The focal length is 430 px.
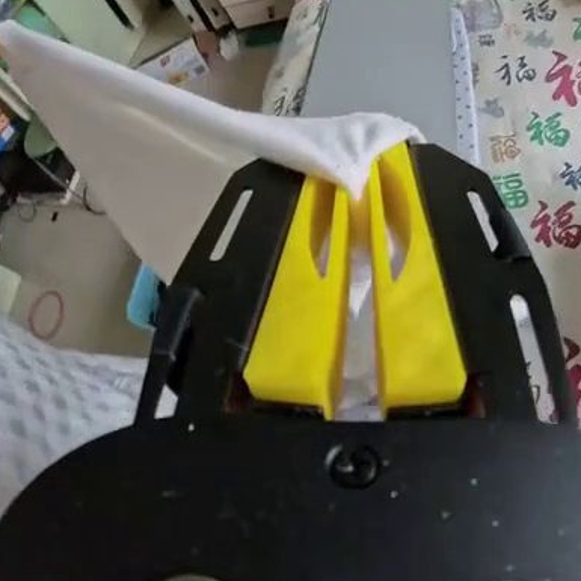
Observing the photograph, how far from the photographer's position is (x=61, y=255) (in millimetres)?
2369

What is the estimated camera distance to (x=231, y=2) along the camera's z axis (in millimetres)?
2063

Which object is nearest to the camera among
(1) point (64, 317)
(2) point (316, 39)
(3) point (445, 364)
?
(3) point (445, 364)

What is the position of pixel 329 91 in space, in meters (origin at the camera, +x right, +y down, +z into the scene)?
(0.118, -0.641, 1.277)

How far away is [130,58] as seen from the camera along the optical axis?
2.726 m

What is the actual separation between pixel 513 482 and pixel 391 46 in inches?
58.93

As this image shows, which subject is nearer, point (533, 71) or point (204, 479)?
point (204, 479)

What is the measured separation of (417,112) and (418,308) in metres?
1.202

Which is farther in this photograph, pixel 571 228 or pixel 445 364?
pixel 571 228

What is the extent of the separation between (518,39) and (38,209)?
291.4 centimetres

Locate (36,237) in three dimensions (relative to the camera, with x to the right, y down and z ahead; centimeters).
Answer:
(-162.6, -22.5, 253.3)

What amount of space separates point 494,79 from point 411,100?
0.899 feet

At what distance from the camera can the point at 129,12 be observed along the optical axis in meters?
2.651

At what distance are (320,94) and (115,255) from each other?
4.729 feet

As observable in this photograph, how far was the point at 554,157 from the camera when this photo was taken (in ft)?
3.073

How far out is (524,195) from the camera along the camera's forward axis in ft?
3.111

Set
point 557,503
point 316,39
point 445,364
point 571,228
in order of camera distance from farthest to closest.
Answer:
point 316,39 > point 571,228 > point 445,364 > point 557,503

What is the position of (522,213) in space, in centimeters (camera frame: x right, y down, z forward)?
(57.0, -16.2, 94.1)

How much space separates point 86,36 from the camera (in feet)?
7.964

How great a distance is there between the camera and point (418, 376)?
0.221 ft

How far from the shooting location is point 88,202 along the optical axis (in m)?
2.407

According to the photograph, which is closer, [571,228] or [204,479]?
[204,479]

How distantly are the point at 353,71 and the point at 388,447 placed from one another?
1430 millimetres
